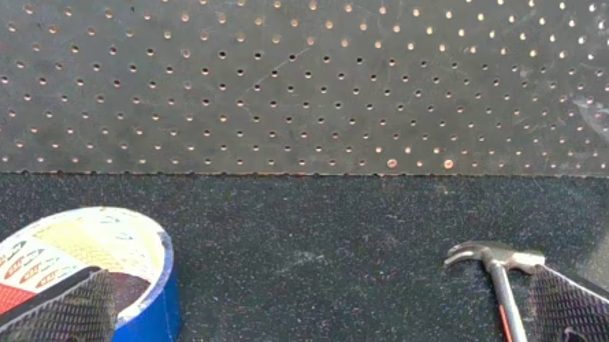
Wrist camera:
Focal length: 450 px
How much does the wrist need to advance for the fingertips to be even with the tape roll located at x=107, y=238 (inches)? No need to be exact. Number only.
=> 5
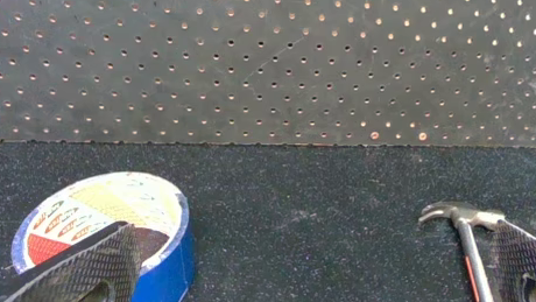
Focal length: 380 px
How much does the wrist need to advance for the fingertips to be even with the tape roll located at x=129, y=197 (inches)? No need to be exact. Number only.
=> 5
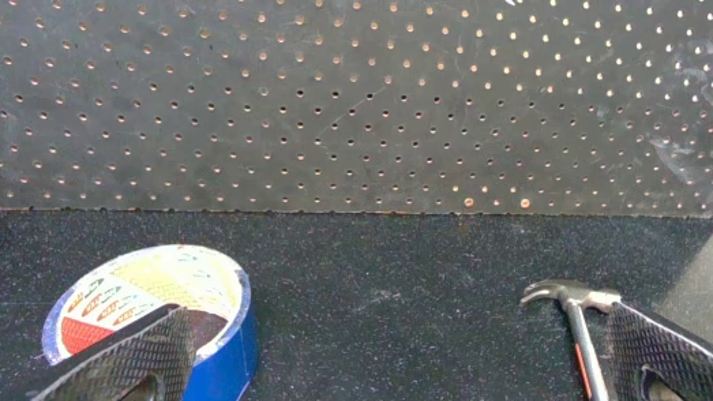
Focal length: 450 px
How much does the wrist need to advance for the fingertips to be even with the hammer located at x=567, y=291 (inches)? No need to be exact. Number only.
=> 6
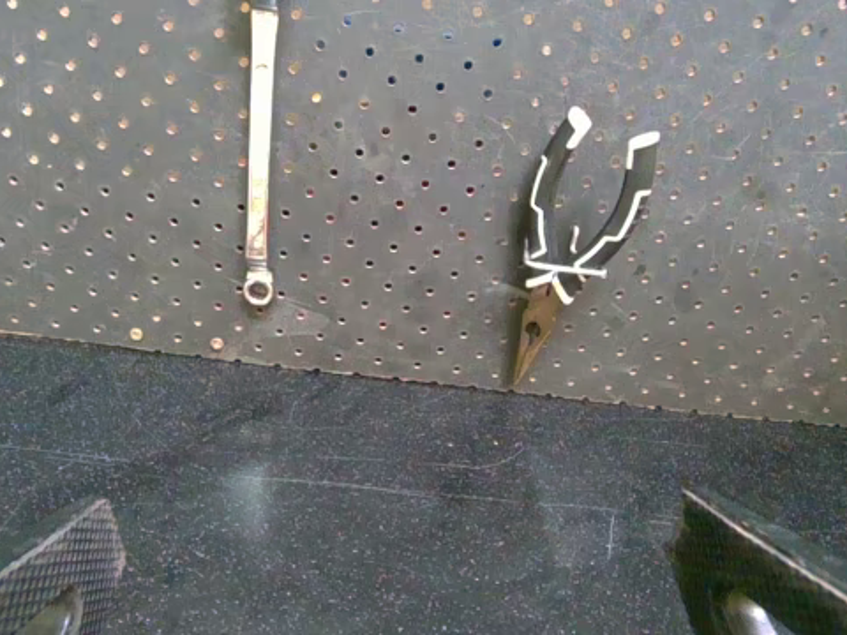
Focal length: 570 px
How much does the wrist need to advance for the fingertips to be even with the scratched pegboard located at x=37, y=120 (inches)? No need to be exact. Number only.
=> 10
